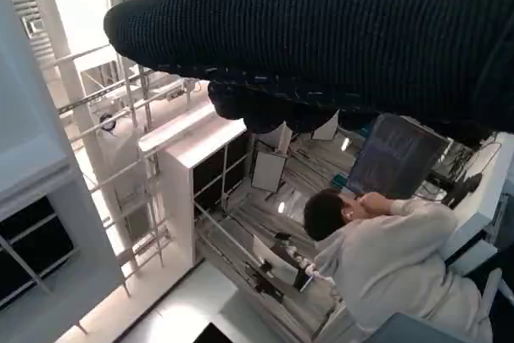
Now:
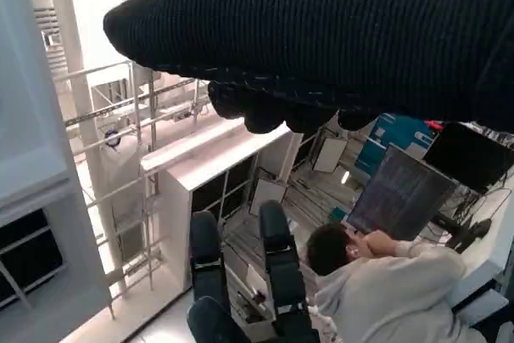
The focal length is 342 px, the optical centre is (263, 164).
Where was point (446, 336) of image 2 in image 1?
[439, 286]
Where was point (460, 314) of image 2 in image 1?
[452, 265]
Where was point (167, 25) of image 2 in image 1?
on the gripper
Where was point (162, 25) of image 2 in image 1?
on the gripper
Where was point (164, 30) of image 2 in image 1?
on the gripper
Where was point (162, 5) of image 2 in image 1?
on the gripper
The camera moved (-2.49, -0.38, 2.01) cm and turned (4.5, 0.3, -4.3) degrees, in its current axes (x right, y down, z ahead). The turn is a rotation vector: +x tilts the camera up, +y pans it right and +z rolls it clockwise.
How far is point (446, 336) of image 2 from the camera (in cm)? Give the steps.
Match in image 1: (439, 286)
Lens distortion: small
Without the rotation = (439, 286) rotated by (-4.5, -0.3, 4.3) degrees = (432, 330)
Disparity in x = 432 - 446 = -14 px
Pixels from centre = 432 - 263 = 169 px
Depth = (focal length * move right - pixels from centre * move ahead) / disparity = (342 * (-2.49) - 169 * 2.01) / (-14) = (-851.58 - 339.69) / (-14) = -1191.27 / (-14) = 85.1 cm
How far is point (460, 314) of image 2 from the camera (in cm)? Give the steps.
Match in image 1: (452, 265)
Lens distortion: small
Without the rotation = (452, 265) rotated by (-4.5, -0.3, 4.3) degrees = (446, 309)
Disparity in x = 446 - 460 = -14 px
Pixels from centre = 446 - 263 = 183 px
Depth = (focal length * move right - pixels from centre * move ahead) / disparity = (342 * (-2.49) - 183 * 2.01) / (-14) = (-851.58 - 367.83) / (-14) = -1219.41 / (-14) = 87.1 cm
